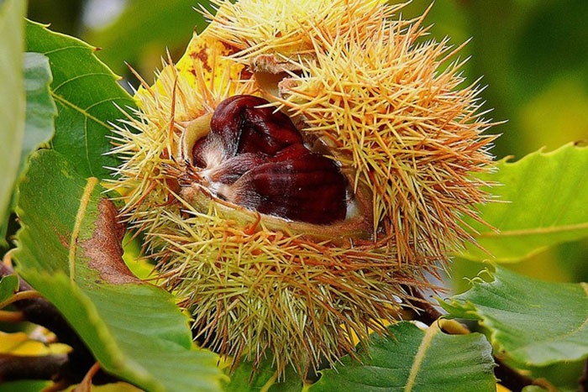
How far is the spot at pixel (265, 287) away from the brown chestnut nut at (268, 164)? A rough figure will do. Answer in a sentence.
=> It's about 23 millimeters.
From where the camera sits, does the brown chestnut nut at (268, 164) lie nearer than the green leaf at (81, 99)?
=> Yes
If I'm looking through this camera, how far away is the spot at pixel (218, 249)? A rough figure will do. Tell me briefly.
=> 169 millimeters, roughly.
